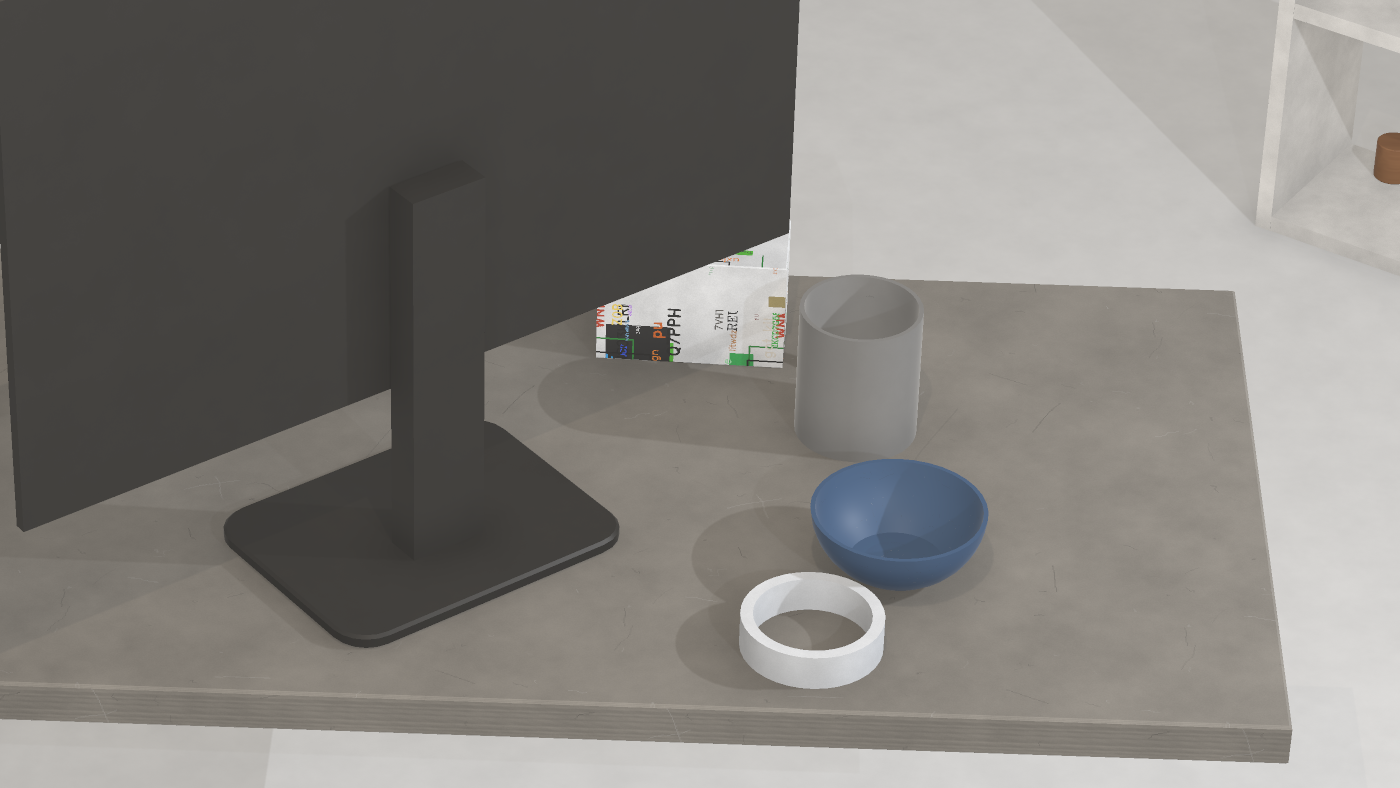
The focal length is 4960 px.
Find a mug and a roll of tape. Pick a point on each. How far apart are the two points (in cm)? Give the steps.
Mug: at (858, 368), depth ≈ 328.0 cm
Roll of tape: at (811, 662), depth ≈ 310.1 cm
Gap in the image plane ≈ 18.8 cm
Depth gap = 328.0 - 310.1 = 17.9 cm
Total distance = √(gap in the image plane² + depth gap²) = √(18.8² + 17.9²) = 26.0 cm
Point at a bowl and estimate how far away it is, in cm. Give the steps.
Location: (898, 522)
Edges: (813, 525), (986, 525)
Span in the image = 986 - 813 = 173 px
True span ≈ 11.2 cm
Depth = focal length × true span / span in the image = 4960 × 11.2 / 173 = 321.1 cm
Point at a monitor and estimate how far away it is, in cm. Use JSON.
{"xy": [359, 253], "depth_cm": 307.5}
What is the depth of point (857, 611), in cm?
316.5
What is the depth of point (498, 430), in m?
3.323
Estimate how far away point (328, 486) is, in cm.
326.3
